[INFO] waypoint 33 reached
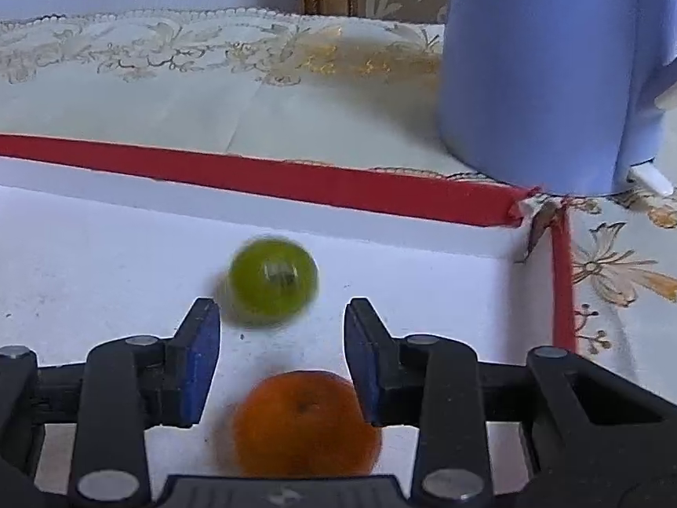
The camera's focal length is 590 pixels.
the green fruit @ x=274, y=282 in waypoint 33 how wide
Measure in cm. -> 3.5 cm
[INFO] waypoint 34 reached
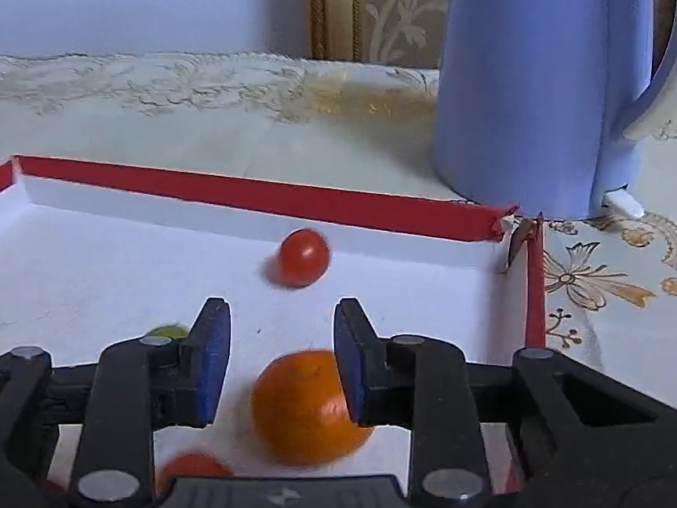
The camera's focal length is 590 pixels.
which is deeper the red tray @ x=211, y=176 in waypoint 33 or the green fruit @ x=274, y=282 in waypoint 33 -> The red tray
